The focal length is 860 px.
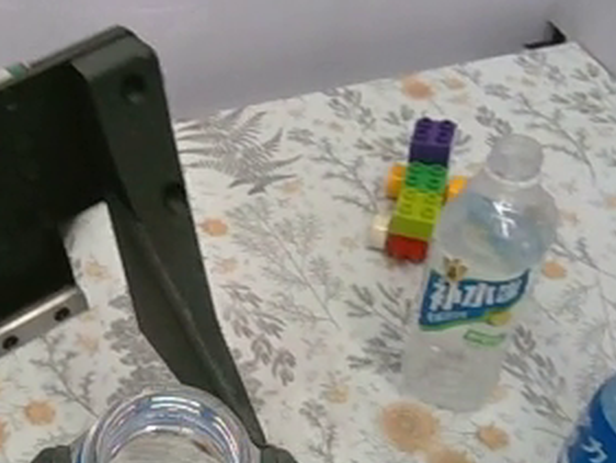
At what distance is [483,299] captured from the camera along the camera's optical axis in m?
0.514

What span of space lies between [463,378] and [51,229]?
367 millimetres

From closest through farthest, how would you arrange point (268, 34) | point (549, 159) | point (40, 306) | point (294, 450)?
point (40, 306) < point (294, 450) < point (549, 159) < point (268, 34)

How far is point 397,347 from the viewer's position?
631 millimetres

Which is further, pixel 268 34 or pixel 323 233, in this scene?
pixel 268 34

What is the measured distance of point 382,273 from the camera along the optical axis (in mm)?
685

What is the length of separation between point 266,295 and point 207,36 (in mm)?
295

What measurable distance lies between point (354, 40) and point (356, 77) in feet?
0.151

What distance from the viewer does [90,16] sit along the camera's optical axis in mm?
770

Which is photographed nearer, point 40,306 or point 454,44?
point 40,306

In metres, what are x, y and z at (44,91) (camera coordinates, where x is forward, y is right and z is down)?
(0.231, -0.071, -0.038)

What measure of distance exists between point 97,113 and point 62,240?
5.8 centimetres

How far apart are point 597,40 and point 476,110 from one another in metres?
0.167

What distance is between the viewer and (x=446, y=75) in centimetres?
89.4

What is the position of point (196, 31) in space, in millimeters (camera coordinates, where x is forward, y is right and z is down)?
(825, -106, -183)

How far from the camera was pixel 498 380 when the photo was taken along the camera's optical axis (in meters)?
0.585

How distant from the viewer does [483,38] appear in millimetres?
980

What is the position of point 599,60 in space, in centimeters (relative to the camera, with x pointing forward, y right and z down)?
(93.1, 28.3, -16.4)

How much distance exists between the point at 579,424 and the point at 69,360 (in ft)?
1.135

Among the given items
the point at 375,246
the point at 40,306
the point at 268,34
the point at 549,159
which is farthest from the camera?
the point at 268,34

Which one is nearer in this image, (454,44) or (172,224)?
(172,224)

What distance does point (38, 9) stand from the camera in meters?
0.744

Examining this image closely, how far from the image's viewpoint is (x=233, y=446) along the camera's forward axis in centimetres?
13.3
